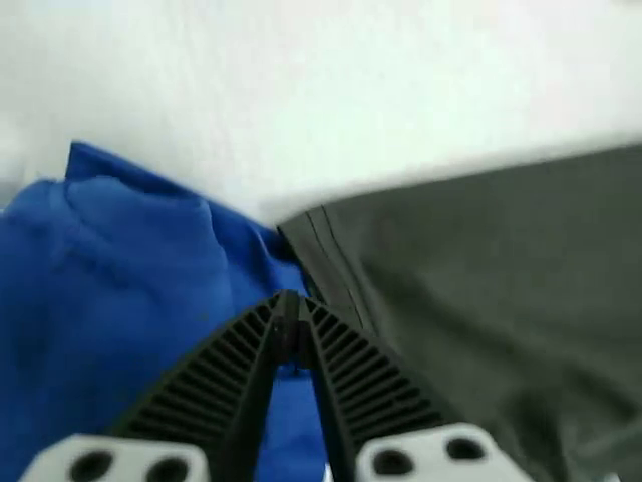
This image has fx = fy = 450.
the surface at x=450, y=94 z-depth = 159 millimeters
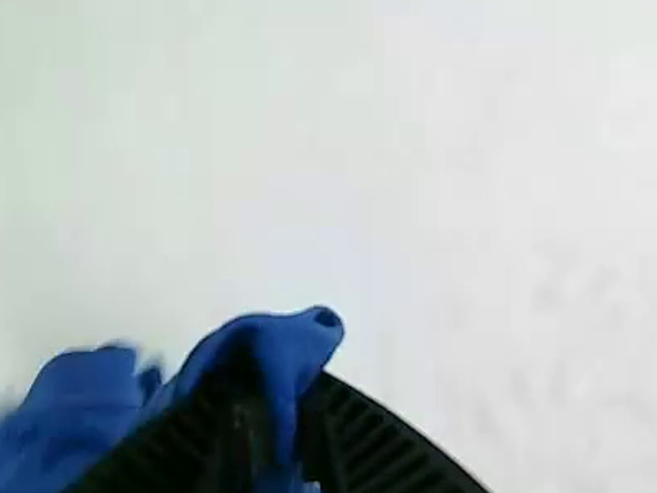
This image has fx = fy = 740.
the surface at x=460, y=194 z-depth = 321 millimeters
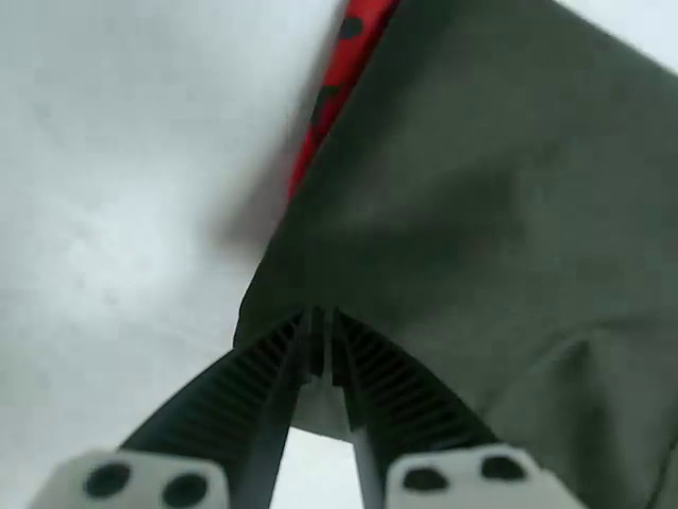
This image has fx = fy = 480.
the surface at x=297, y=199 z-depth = 162 millimeters
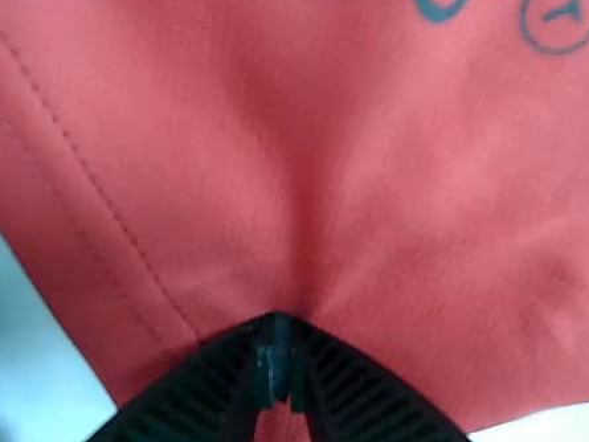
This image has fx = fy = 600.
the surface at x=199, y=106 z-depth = 103 millimeters
